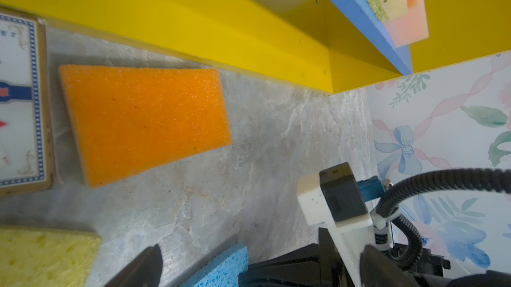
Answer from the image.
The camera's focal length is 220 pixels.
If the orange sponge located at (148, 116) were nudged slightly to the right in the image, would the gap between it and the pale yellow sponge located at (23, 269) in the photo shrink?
no

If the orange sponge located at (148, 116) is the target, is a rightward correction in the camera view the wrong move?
yes

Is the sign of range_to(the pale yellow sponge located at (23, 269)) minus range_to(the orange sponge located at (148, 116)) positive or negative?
negative

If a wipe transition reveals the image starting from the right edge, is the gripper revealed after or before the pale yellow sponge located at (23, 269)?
before

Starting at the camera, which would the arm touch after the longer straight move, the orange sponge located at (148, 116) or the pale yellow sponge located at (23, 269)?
the orange sponge

